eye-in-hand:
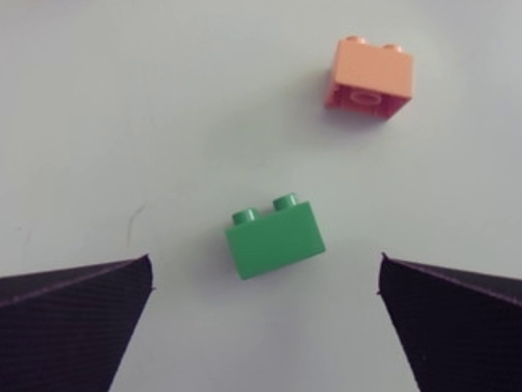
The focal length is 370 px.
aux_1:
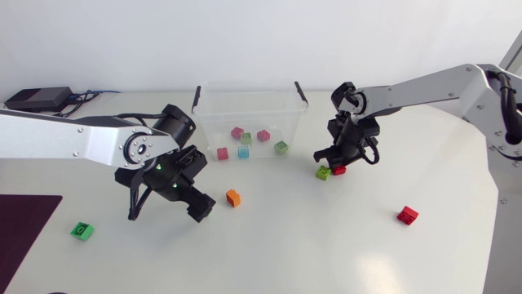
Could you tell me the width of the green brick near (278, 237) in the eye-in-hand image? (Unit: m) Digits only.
0.019
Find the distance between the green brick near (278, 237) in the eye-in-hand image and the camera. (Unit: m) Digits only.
0.125
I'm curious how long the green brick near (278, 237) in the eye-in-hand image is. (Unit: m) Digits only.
0.032
